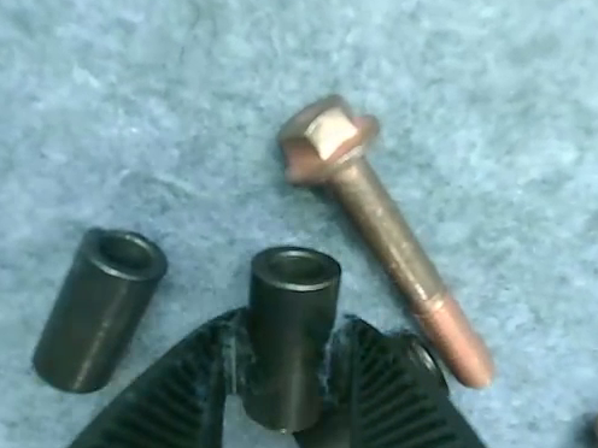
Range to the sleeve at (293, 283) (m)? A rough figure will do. 0.10m
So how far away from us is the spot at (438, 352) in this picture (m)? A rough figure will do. 0.13m
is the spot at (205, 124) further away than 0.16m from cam No
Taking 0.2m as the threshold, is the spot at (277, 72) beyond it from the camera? No
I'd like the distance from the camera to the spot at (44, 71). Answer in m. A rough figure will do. 0.11m
